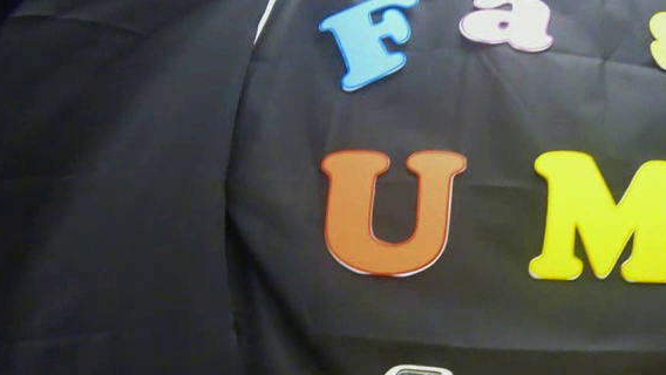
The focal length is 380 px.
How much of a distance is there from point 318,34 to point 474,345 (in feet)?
3.128

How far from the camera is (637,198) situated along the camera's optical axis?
1.896 feet

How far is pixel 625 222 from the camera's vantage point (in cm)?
58.1

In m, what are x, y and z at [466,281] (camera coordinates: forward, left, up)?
(0.690, -0.262, -0.213)

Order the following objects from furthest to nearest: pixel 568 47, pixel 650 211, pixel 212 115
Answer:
1. pixel 212 115
2. pixel 568 47
3. pixel 650 211

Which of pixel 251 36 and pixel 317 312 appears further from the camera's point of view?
pixel 251 36

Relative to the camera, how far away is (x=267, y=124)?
93.9 cm

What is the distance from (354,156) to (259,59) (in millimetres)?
474

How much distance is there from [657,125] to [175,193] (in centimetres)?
107.2

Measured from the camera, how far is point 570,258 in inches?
24.34

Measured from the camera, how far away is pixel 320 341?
0.783 metres

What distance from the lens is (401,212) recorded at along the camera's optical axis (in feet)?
2.525

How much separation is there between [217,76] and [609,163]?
3.128 feet

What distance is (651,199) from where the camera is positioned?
0.564 meters

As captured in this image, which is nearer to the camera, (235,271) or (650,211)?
(650,211)

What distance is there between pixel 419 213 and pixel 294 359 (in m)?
0.484

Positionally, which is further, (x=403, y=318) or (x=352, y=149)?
(x=352, y=149)

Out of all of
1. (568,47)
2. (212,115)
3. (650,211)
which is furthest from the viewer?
(212,115)

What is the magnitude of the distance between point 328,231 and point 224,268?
0.913 ft

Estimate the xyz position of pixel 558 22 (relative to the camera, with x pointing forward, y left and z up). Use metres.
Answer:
(0.726, -0.476, 0.497)

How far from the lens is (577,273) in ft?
1.987

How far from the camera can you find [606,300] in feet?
1.852

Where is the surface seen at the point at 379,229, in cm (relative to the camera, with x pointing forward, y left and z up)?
(78.1, -9.7, -9.9)
